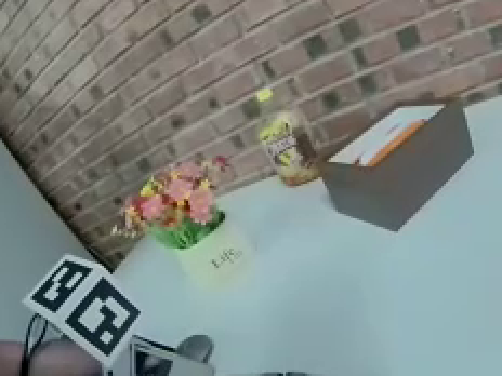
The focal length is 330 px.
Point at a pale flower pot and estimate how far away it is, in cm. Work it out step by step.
Pixel: (219, 258)
Edge pixels: (189, 274), (247, 240)
Size in pixels = √((247 - 189)² + (274 - 240)²) = 67 px
Real size ≈ 10.6 cm
Depth = focal length × real size / size in pixels = 330 × 10.6 / 67 = 52.2 cm
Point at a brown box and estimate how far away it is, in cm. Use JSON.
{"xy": [384, 193], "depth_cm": 38.5}
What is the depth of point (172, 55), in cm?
67.6
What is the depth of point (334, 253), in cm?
43.7
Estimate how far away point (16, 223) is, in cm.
82.8
